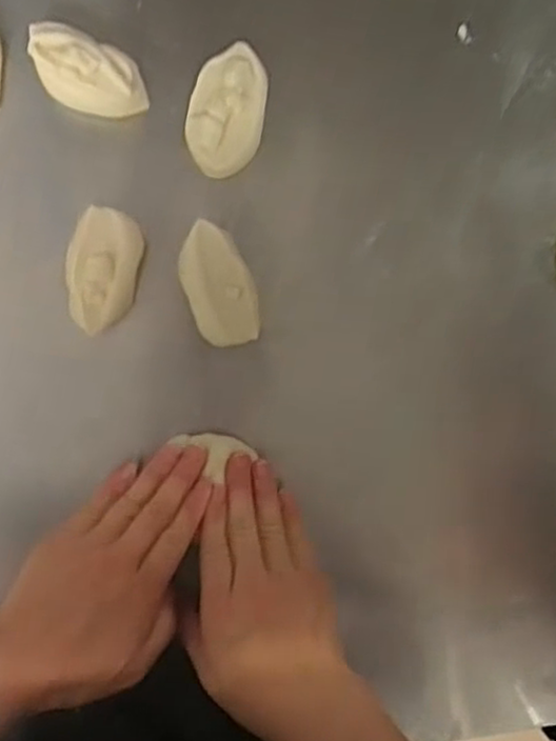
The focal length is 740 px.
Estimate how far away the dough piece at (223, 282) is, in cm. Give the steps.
Opposite edges: (197, 219), (244, 344)
Actual size ≈ 8.2 cm
Size in the image = √((244 − 197)² + (344 − 219)²) = 134 px
Distance from the camera = focal length × actual size / size in the image = 740 × 8.2 / 134 = 45.3 cm
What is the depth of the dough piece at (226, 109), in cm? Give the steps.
Opposite edges: (241, 40), (213, 178)
Actual size ≈ 8.5 cm
Size in the image = √((241 − 213)² + (178 − 40)²) = 141 px
Distance from the camera = focal length × actual size / size in the image = 740 × 8.5 / 141 = 44.6 cm
